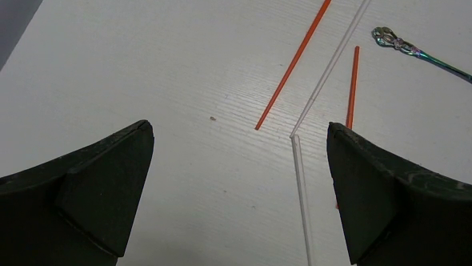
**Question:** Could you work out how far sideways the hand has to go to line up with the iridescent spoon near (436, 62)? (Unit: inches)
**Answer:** 9.0 inches right

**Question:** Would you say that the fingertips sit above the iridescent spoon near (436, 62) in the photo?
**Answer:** no

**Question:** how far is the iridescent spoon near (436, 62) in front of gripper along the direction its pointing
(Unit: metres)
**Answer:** 0.187 metres

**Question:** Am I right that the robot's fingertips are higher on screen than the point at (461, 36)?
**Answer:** no

